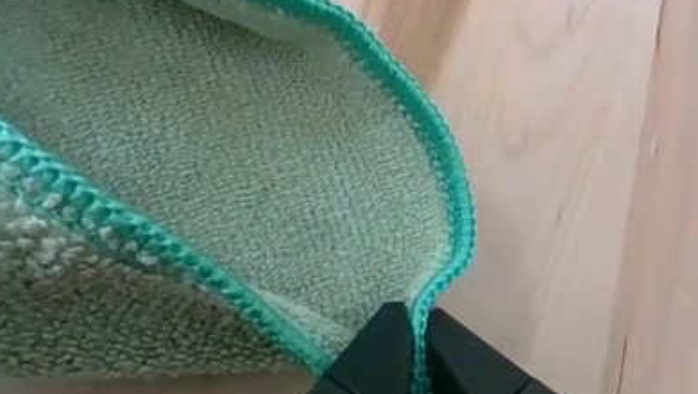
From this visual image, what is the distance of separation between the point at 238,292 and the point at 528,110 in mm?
82

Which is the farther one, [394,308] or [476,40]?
[476,40]

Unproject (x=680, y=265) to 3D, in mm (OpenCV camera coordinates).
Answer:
(89, 18, 151)

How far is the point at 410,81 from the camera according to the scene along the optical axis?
4.78 inches

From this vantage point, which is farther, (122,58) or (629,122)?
(629,122)

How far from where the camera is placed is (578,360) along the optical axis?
0.134m

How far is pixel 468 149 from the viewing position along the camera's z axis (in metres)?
0.131

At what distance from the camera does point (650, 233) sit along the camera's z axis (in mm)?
148

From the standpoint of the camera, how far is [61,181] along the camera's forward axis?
88mm

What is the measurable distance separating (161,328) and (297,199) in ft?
0.111

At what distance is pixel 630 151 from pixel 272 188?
0.318ft

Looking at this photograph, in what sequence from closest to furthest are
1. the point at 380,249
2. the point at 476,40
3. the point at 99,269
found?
the point at 99,269 < the point at 380,249 < the point at 476,40

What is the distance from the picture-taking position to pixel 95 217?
0.089 m

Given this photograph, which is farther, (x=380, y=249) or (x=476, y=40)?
(x=476, y=40)

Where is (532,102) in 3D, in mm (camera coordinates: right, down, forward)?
(44, -22, 140)

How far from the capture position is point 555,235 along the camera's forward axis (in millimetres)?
136

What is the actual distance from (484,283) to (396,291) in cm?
2.4

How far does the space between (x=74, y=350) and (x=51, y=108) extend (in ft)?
0.132

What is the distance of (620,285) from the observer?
14.2 cm

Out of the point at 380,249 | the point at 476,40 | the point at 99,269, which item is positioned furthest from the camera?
the point at 476,40

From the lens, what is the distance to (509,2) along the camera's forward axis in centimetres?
14.1

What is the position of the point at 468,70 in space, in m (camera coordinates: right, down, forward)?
(0.027, -0.029, 0.134)
